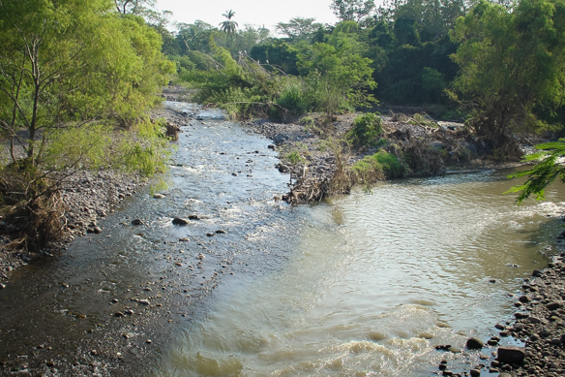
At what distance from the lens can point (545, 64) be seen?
22950mm

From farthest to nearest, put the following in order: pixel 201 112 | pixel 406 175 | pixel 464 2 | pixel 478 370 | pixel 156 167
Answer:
pixel 464 2
pixel 201 112
pixel 406 175
pixel 156 167
pixel 478 370

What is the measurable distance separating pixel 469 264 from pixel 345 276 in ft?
10.7

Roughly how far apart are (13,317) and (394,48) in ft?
160

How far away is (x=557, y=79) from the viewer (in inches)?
922

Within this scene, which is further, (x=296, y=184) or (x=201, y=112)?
(x=201, y=112)

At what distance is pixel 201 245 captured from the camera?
1230 centimetres

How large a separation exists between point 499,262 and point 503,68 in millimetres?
15763

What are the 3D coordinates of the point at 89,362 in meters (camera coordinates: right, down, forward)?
(-3.11, 2.80, 7.40)

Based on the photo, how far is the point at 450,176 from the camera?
21883 millimetres

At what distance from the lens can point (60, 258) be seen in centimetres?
1091

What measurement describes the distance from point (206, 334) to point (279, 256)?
3893mm

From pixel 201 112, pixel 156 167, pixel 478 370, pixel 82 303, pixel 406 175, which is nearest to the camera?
pixel 478 370

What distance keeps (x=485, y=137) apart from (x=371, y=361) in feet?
69.1

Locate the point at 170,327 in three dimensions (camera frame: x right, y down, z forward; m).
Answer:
(-2.09, 2.58, 8.63)

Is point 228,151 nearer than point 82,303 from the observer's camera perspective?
No

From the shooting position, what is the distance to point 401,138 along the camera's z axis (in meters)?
24.6

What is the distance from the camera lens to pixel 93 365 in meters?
7.35

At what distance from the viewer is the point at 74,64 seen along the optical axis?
1141 centimetres

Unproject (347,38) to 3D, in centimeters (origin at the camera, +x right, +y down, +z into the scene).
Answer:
(556, -1284, 3934)

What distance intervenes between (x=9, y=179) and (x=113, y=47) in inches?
163

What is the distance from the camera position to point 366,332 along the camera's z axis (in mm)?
8555

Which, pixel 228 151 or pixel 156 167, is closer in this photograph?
pixel 156 167
